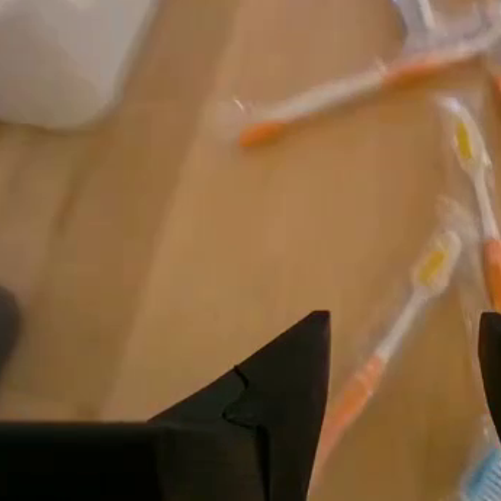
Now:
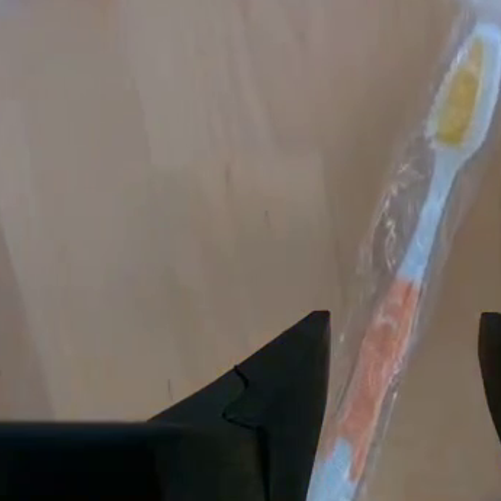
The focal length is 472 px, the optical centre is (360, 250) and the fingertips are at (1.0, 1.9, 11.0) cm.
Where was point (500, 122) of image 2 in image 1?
[453, 286]
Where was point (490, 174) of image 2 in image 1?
[441, 314]
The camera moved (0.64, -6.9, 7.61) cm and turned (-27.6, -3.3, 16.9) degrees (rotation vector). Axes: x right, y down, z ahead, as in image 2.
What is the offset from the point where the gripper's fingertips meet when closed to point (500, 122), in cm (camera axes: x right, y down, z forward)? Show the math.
Same point in image 1: (453, 286)
Lens distortion: small
Without the rotation = (453, 286) rotated by (27.6, 3.3, -16.9) degrees = (463, 11)
Shift in y = 11 - 122 = -111 px
Pixels from centre = 11 - 250 = -239 px
Depth = (focal length × move down - pixels from centre × move ahead) / shift = (472 × (-6.9) - (-239) × 7.61) / (-111) = (-3256.8 - (-1818.79)) / (-111) = -1438.01 / (-111) = 13.0 cm
Right of the camera = (x - centre x) × depth / focal length = (500 - 360) × 13.0 / 472 = 3.9 cm
Down from the camera = (y - centre y) × depth / focal length = (122 - 250) × 13.0 / 472 = -3.5 cm
Offset = (right, down, depth) - fingertips = (3.9, -3.5, 13.0) - (1.0, 1.9, 11.0) = (2.9, -5.4, 2.0) cm
Between the fingers? no
